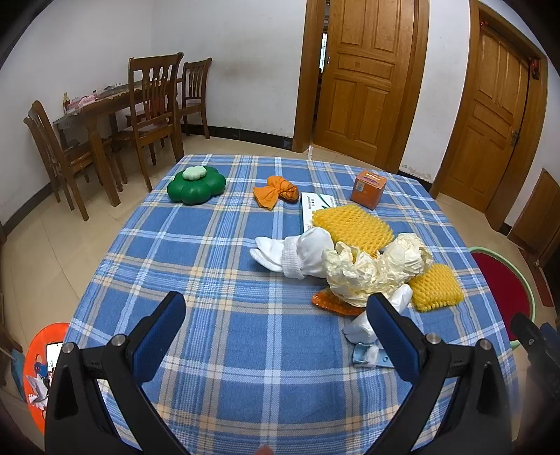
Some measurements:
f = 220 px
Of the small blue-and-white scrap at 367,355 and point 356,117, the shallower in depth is the small blue-and-white scrap at 367,355.
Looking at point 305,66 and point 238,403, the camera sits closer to point 238,403.
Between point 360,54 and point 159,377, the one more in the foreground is point 159,377.
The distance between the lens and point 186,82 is 6 ft.
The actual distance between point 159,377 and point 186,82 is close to 8 ft.
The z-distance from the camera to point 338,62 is 5 ft.
